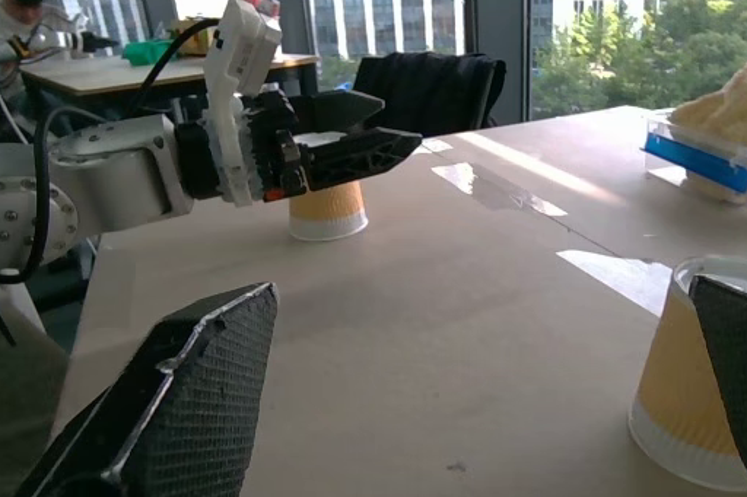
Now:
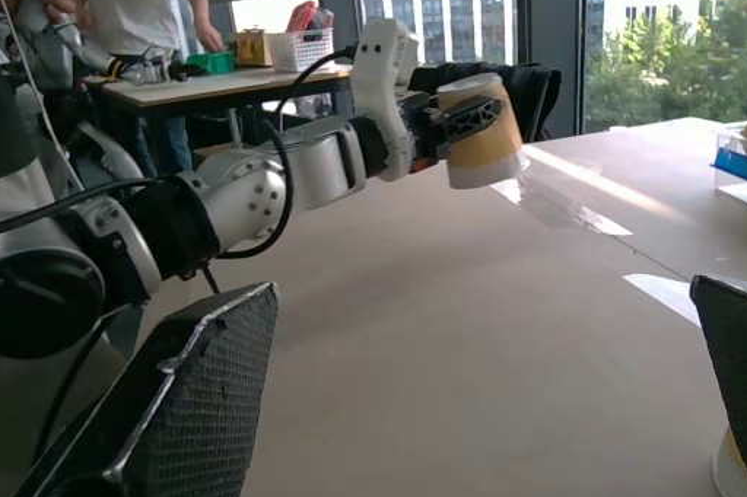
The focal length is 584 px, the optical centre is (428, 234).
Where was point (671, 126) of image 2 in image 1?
[608, 113]
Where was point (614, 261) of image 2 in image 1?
[550, 239]
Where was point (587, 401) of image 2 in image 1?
[518, 365]
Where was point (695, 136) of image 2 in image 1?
[628, 122]
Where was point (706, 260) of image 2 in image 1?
[635, 236]
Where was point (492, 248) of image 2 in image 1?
[434, 229]
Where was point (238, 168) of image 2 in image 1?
moved
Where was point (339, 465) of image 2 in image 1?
[282, 431]
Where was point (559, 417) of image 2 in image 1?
[492, 380]
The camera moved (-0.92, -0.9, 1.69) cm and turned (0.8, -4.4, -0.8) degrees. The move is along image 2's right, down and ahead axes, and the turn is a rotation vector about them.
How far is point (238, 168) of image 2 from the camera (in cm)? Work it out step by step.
In image 1: it moved, so can't triangulate
Estimated depth ≈ 37.0 cm
